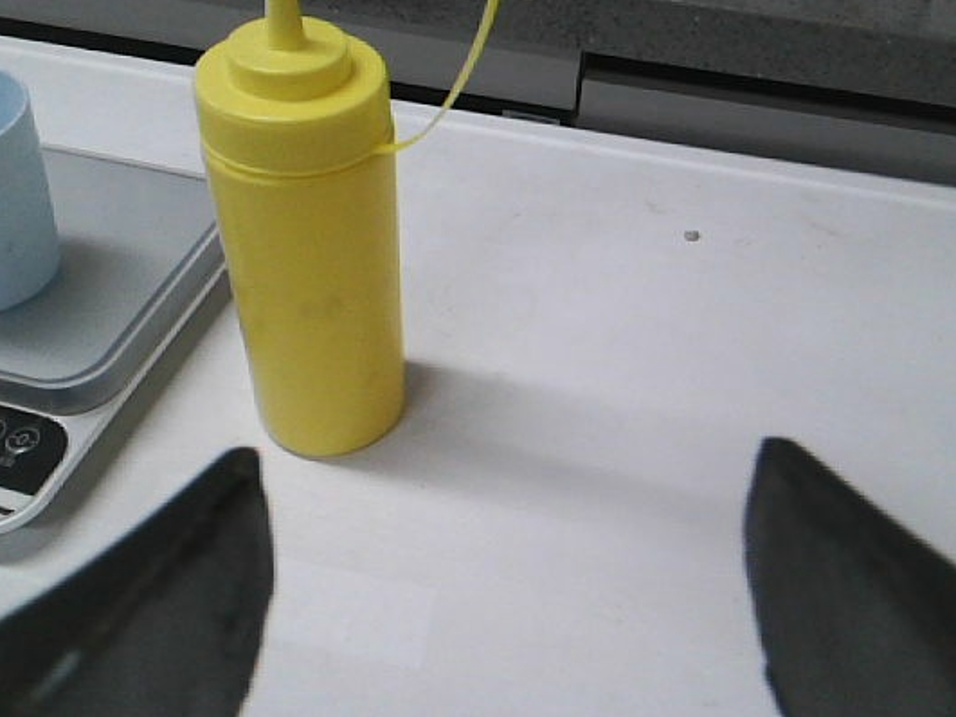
Move the end effector until it points at the bottle near (299, 148) — how far in each direction, sideways and vertical? Measure in m. A rough figure will do. Answer: 0.06 left, 0.01 up
Tell me how much farther the gripper must advance to line up with the scale near (35, 377). Measure in m. A rough figure will do. Number only. Answer: 0.21
How far should you strafe to line up with the scale near (35, 377)? Measure in m. A rough figure will do. Answer: 0.19 left
